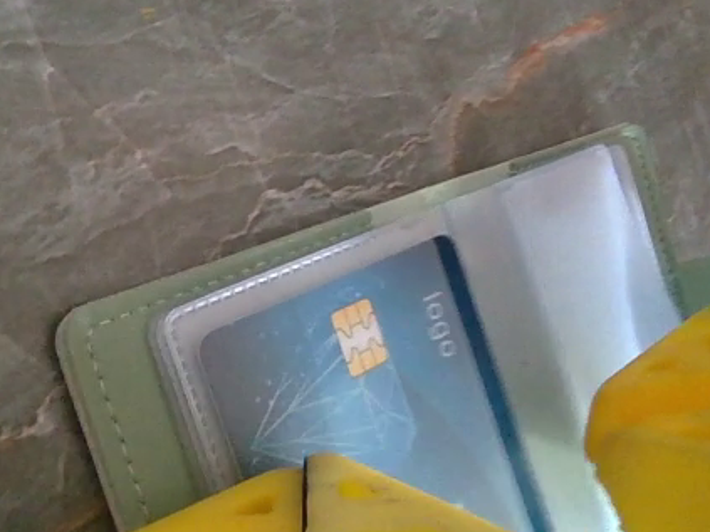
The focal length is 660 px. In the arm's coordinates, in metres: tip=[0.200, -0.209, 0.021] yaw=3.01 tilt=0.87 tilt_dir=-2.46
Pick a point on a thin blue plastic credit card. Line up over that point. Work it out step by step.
Thin blue plastic credit card: at (349, 391)
Spot straight below the gripper: (262, 479)
Error right in the image ≈ 0.012 m
Error up in the image ≈ 0.014 m
Image right, in the arm's axes = (cos(yaw), sin(yaw)) = (cos(3.01), sin(3.01)) = (-0.991, 0.131)
Image up, in the arm's axes = (-sin(yaw), cos(yaw)) = (-0.131, -0.991)
Move = error right * image right + error up * image up = 0.012 * (-0.991, 0.131) + 0.014 * (-0.131, -0.991) = (-0.014, -0.012) m
Target = tip + move = (0.200, -0.209) + (-0.014, -0.012) = (0.186, -0.221) m
Length of the move = sqrt((-0.014)^2 + (-0.012)^2) = 0.018 m
Lined up before moving (within 0.02 m)? 0.018 < 0.02, so yes
